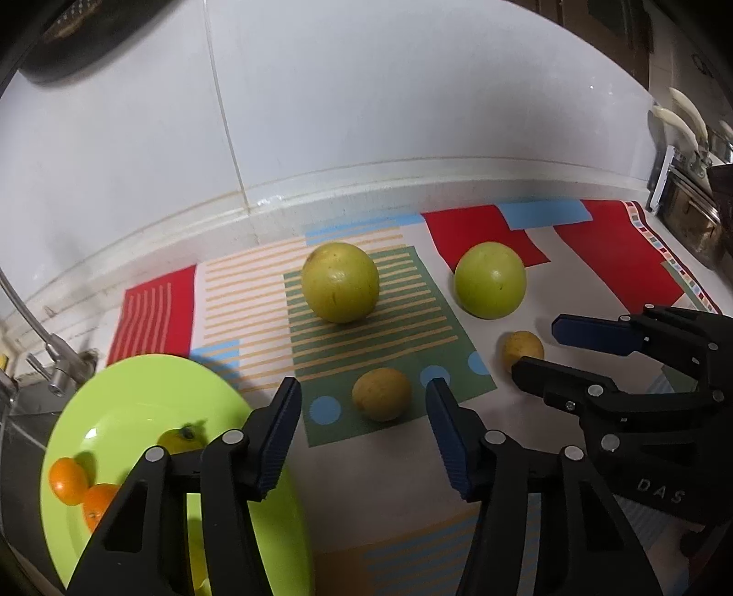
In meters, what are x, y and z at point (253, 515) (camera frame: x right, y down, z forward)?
(-0.048, 0.089, 0.092)

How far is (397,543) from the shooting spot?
93mm

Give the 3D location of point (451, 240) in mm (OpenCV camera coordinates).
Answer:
(75, -60, 225)

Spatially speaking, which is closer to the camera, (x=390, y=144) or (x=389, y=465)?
(x=389, y=465)

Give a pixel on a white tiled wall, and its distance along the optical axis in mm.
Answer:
(366,114), 187 mm

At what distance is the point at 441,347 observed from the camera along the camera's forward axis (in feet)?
0.537

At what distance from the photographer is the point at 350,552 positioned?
91mm

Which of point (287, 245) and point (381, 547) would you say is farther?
point (287, 245)

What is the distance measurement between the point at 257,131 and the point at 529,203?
0.283 meters

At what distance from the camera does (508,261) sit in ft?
0.501

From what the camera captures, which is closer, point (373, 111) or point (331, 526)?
point (331, 526)

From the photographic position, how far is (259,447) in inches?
2.92

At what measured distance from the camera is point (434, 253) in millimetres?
221

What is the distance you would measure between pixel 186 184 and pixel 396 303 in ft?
0.648

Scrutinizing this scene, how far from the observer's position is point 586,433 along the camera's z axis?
0.072 m

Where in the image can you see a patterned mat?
[609, 256]

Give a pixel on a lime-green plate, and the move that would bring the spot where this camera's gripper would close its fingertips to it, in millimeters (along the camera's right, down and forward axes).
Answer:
[137,399], offset (-144, 21, 0)

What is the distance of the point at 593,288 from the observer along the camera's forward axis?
0.189 m

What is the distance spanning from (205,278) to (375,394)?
0.567ft

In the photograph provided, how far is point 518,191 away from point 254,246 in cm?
27.5
